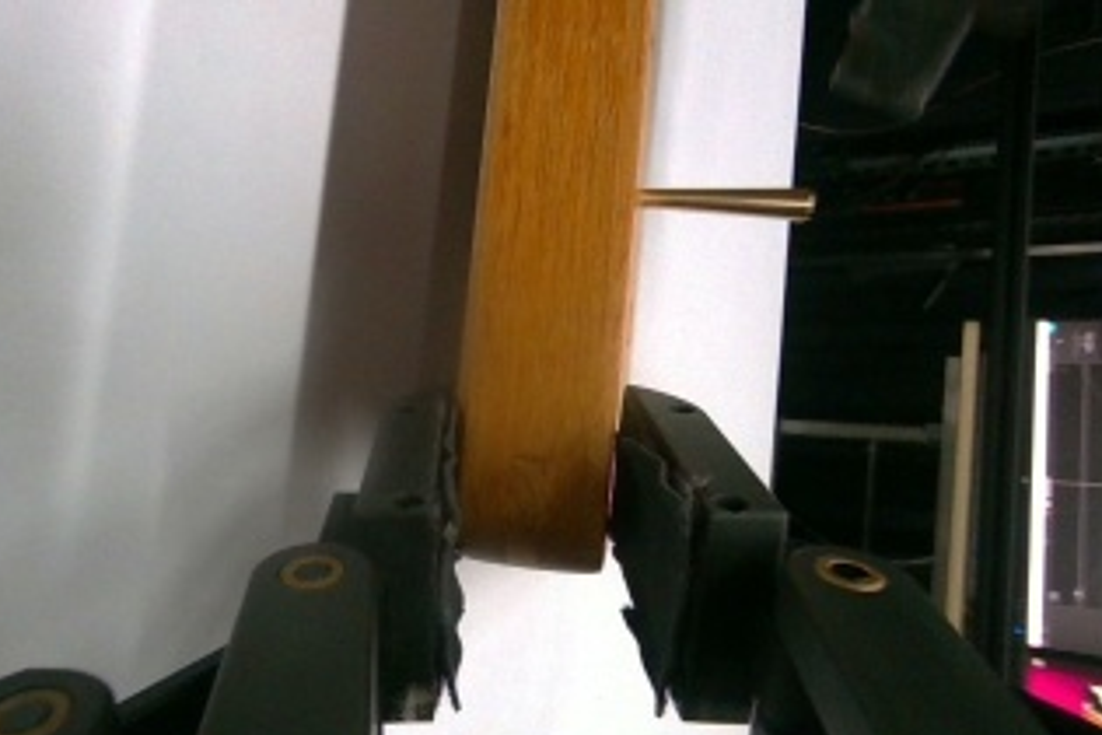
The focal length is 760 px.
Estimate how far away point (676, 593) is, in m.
0.078
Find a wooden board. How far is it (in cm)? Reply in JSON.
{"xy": [571, 47], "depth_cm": 9.7}
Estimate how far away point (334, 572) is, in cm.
7.0
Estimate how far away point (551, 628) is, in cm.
22.1
